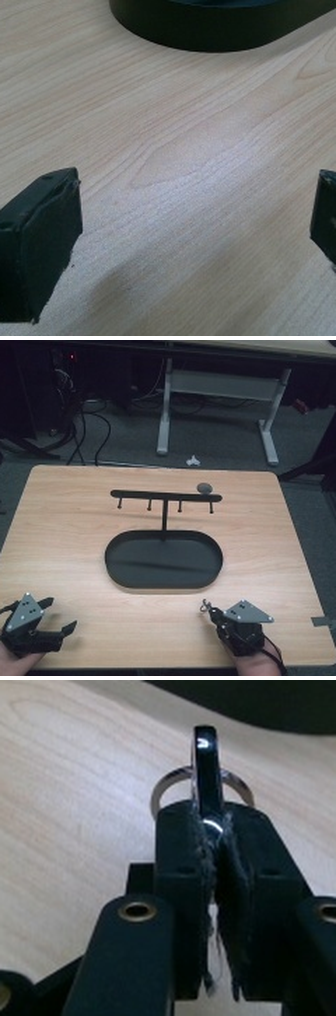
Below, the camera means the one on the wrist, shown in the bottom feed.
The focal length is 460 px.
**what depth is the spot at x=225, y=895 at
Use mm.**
93 mm

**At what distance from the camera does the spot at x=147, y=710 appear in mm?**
174 mm

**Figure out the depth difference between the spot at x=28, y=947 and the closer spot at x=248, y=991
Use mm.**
46 mm

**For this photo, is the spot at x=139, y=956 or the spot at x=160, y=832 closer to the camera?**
The spot at x=139, y=956

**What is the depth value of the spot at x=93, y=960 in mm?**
63 mm

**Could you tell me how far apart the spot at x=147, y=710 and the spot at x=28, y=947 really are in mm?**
98 mm

